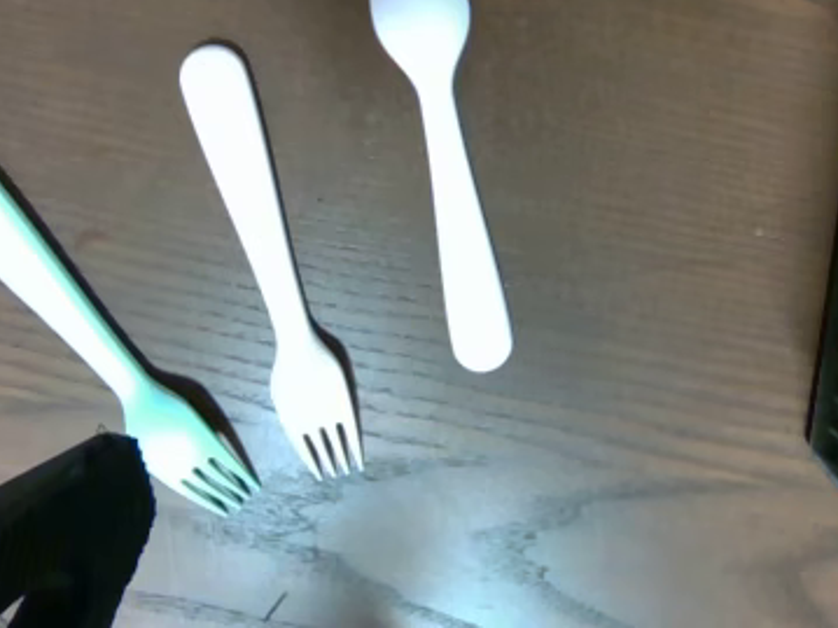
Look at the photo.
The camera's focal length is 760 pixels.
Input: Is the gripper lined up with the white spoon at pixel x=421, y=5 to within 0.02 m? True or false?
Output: false
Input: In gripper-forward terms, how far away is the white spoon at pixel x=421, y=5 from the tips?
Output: about 7.7 in
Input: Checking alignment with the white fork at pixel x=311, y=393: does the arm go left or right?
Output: left
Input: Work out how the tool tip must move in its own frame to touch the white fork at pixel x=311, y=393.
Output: 2.5 in left, then 4.2 in down, then 5.7 in forward
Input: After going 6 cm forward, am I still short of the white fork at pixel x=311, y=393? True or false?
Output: true
